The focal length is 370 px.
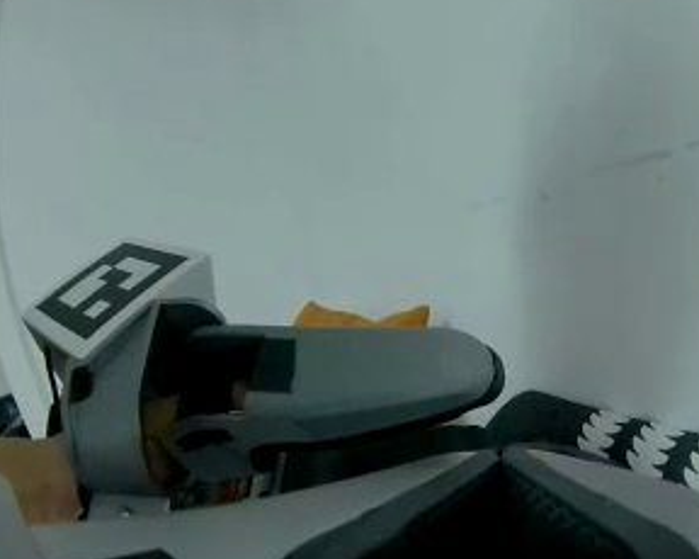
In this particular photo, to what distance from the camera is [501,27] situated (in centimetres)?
37.7

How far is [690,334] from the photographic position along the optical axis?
247mm

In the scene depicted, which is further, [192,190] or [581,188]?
[192,190]

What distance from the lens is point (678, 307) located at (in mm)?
255

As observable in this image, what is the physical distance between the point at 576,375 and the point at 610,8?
1.436 feet

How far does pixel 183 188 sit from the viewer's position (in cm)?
121.9

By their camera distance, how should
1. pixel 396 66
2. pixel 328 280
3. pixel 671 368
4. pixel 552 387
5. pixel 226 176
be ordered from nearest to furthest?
pixel 671 368 → pixel 552 387 → pixel 396 66 → pixel 328 280 → pixel 226 176

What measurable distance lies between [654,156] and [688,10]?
0.142 metres

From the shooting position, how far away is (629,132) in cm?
26.5

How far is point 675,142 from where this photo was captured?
224 millimetres

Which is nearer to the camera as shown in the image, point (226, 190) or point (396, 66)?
point (396, 66)

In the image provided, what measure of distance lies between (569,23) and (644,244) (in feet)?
0.841

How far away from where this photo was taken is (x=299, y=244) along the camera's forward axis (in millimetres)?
1285

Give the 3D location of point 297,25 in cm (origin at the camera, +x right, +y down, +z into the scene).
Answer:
(-19.3, -69.8, 96.7)

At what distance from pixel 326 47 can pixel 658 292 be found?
0.864 metres

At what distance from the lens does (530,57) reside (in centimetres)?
35.1

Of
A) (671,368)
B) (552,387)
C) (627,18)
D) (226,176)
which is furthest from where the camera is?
(226,176)

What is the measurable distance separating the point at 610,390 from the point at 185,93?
1426 mm

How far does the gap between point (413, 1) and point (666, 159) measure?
0.482 metres

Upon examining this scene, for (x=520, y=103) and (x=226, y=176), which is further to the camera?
(x=226, y=176)

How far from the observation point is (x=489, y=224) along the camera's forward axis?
0.487 meters

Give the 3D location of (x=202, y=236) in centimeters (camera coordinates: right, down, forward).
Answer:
(-47.3, -13.1, 124.0)

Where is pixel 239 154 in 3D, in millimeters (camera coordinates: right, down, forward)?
(-383, -406, 1266)
